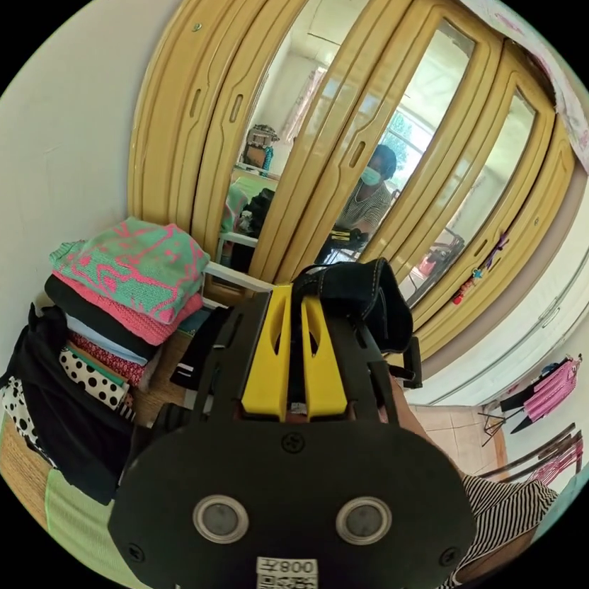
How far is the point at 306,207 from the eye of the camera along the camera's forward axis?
809 millimetres

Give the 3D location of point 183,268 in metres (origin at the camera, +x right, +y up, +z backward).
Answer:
(-0.370, 0.086, -0.603)

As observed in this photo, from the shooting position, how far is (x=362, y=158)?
63.0 centimetres

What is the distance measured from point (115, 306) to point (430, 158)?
1.268 m

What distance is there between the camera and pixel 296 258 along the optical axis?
0.949m

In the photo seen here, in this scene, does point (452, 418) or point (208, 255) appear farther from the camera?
point (452, 418)

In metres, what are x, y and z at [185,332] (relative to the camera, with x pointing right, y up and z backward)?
(-0.508, -0.176, -0.837)

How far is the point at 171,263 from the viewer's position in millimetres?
547

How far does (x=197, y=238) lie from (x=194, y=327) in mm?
419

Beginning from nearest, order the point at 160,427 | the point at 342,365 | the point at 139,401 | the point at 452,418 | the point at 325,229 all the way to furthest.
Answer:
the point at 342,365 → the point at 160,427 → the point at 139,401 → the point at 325,229 → the point at 452,418

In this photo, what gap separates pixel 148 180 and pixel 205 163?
33.7 cm

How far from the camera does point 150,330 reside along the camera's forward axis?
0.497 meters

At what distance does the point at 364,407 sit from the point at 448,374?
76.59 inches

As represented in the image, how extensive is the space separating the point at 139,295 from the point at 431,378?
76.95 inches

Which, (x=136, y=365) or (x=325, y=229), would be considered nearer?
(x=136, y=365)

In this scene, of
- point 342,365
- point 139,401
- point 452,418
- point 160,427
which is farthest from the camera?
point 452,418

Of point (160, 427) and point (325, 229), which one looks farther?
point (325, 229)

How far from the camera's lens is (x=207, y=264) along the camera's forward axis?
0.774m

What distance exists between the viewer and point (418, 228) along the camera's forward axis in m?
0.814

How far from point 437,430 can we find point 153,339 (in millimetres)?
2894

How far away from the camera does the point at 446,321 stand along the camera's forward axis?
113.3cm

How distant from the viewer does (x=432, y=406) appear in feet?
6.335

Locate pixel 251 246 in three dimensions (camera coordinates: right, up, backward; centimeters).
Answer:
(-24.4, 27.1, -109.9)
